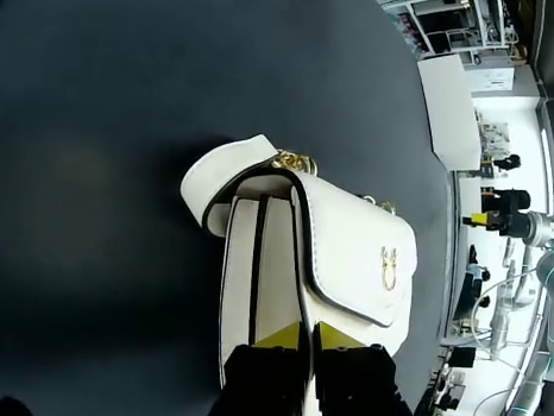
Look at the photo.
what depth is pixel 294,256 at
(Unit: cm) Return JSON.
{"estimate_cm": 11.6}
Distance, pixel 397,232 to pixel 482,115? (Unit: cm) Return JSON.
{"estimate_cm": 610.0}
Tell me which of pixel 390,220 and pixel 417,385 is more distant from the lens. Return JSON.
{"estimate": "pixel 417,385"}
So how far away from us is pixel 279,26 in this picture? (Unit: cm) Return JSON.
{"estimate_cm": 18.6}
